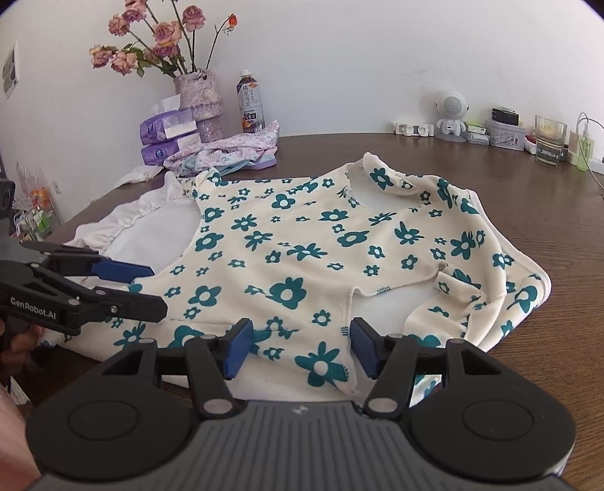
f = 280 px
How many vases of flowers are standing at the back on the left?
There is one vase of flowers there.
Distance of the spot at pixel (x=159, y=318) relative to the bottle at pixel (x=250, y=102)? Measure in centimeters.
68
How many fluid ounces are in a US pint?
16 fluid ounces
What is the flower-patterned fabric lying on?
A dark brown table
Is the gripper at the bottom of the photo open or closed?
The gripper is open, with a gap between its two blue-tipped fingers.
